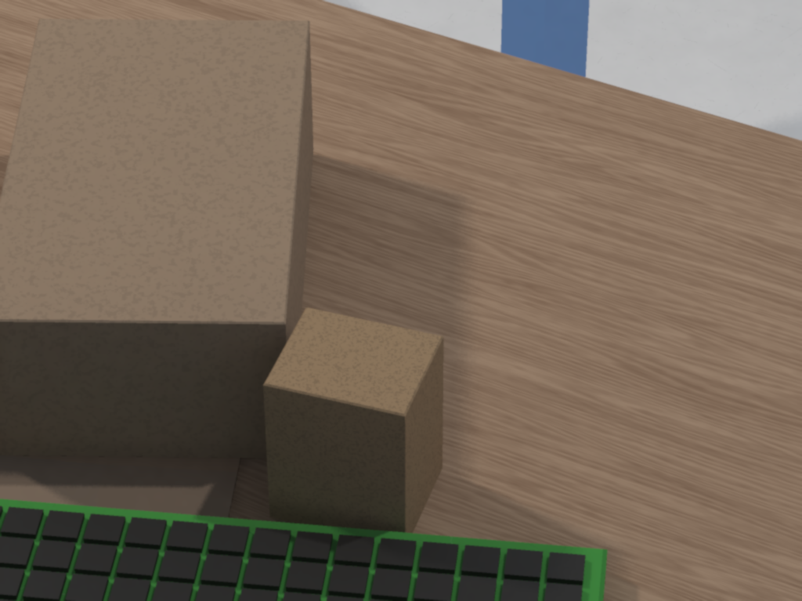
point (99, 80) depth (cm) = 135
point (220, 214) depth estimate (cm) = 126
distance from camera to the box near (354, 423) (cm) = 117
